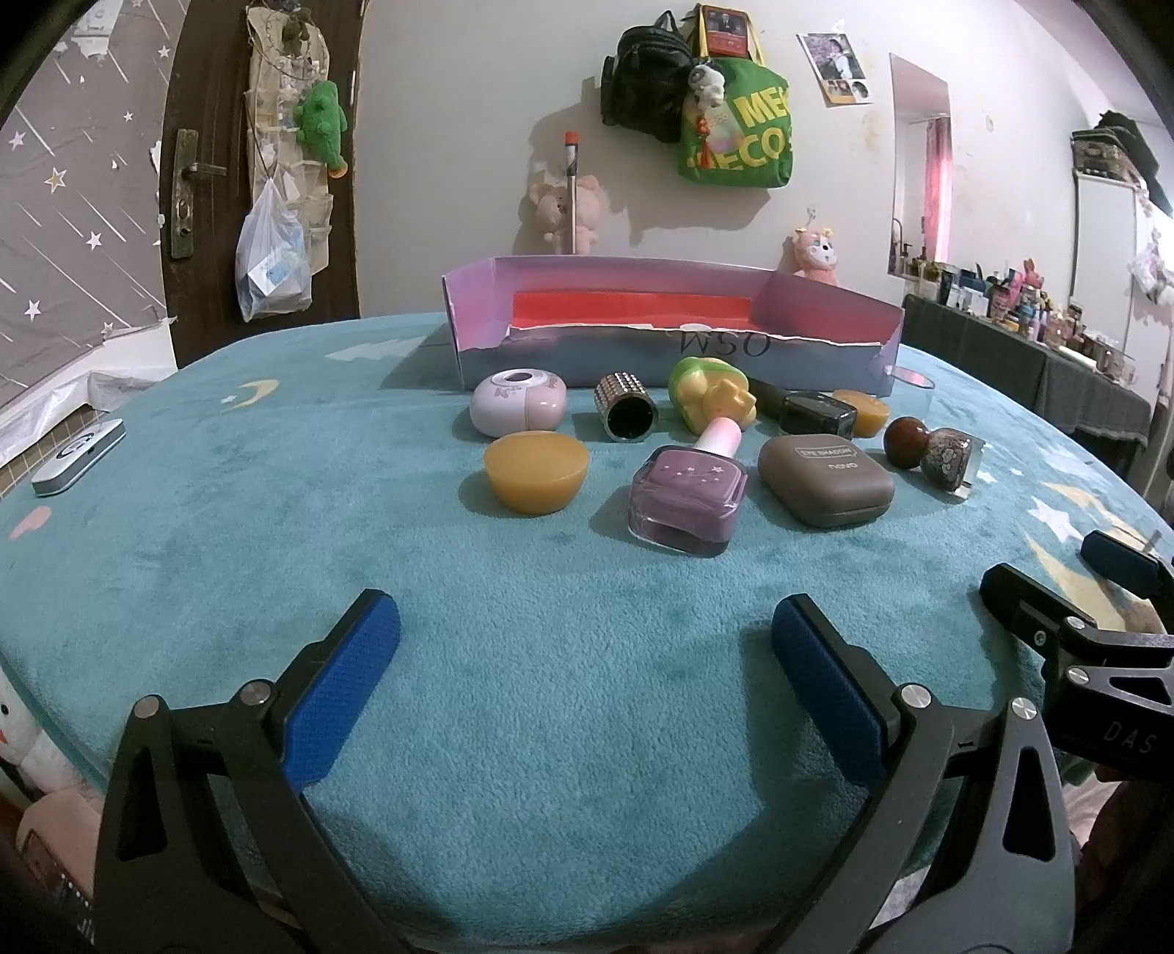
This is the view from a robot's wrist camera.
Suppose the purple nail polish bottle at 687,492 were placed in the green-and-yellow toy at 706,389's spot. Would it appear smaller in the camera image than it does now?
Yes.
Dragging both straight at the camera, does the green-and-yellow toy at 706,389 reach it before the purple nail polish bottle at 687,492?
No.
